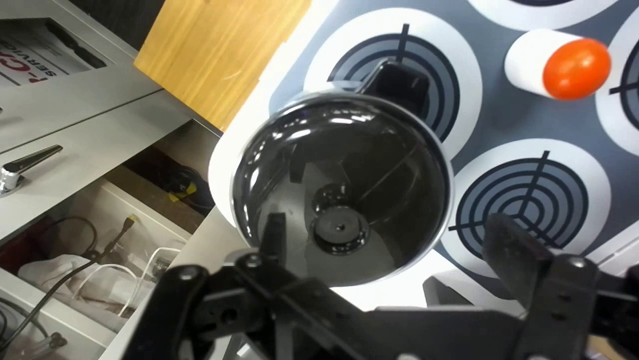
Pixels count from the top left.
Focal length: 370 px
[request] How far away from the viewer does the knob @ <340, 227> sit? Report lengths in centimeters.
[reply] 17.8 centimeters
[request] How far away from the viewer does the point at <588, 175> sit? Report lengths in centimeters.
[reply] 24.9 centimeters
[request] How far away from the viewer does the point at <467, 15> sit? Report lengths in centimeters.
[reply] 21.6 centimeters
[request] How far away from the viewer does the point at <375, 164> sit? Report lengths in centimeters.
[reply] 17.7 centimeters
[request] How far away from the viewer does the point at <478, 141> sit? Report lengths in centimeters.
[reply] 24.6 centimeters
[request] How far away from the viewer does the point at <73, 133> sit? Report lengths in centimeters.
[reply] 66.7 centimeters
